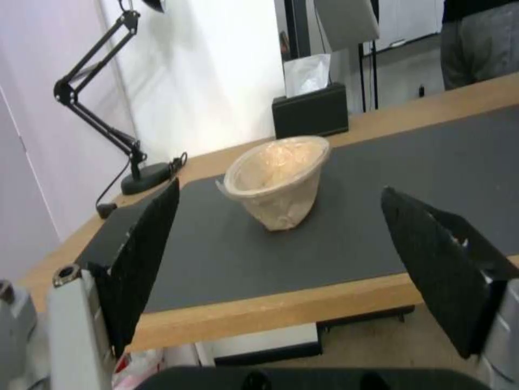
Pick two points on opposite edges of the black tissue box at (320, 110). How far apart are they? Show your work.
True size: about 19.3 cm
Edges: (273, 117), (347, 107)
Apparent size = sqrt((347 - 273)^2 + (117 - 107)^2) = 75 px
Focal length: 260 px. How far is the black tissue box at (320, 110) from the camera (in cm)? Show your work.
Depth = focal length * true size / apparent size = 260 * 19.3 / 75 = 66.9 cm
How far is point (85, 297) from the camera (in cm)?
6.9
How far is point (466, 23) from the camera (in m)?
1.004
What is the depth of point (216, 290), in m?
0.322
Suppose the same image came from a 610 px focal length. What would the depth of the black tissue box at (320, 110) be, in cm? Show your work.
Depth = focal length * true size / apparent size = 610 * 19.3 / 75 = 157.0 cm
